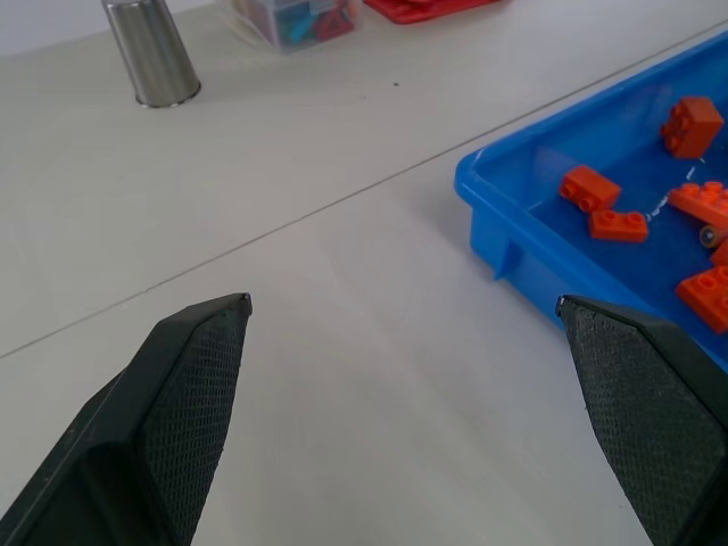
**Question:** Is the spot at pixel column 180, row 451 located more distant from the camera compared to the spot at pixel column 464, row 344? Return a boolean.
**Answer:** False

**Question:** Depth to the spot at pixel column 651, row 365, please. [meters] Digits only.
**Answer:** 0.070

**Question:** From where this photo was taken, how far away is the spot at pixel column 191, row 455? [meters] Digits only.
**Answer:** 0.070

